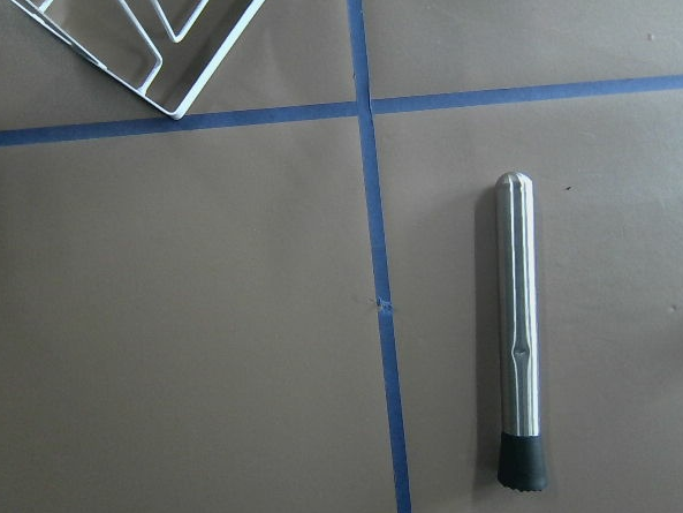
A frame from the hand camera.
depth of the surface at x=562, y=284 372 millimetres.
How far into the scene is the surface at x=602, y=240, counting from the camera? 373 millimetres.
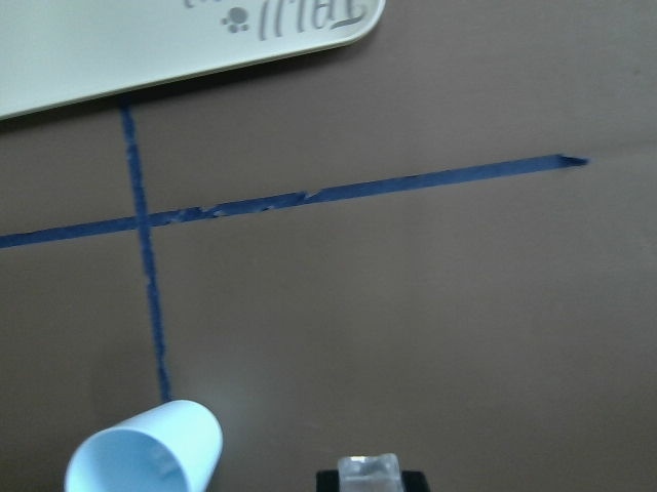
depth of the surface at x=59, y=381 369 millimetres.
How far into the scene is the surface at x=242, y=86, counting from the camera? 350 millimetres.
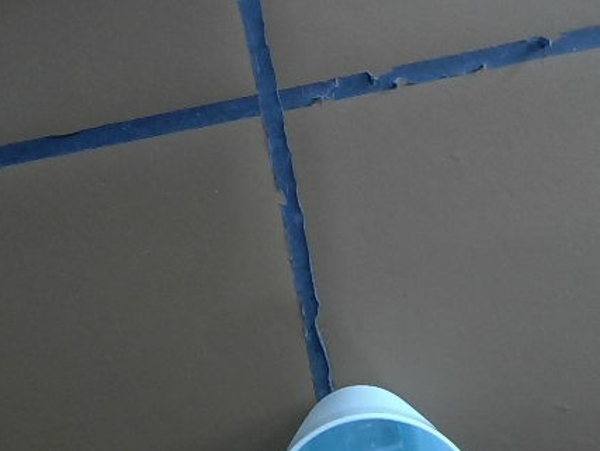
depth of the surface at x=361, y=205 299 millimetres.
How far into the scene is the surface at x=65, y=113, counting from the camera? 306 millimetres.
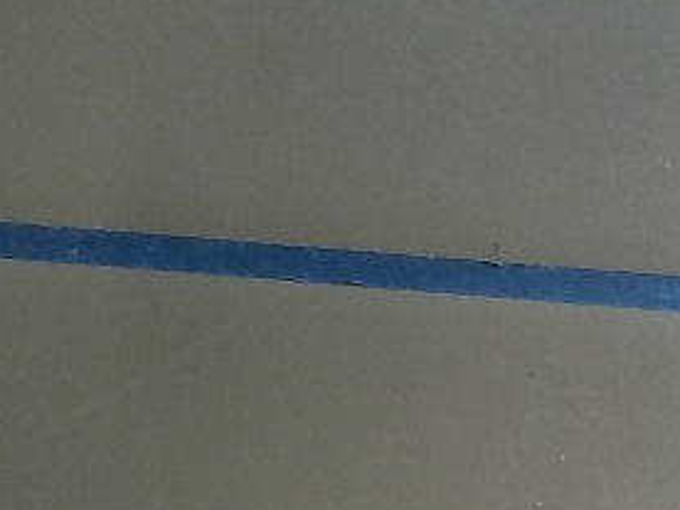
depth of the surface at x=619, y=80 323 millimetres.
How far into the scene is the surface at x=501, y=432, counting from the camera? 314 millimetres.
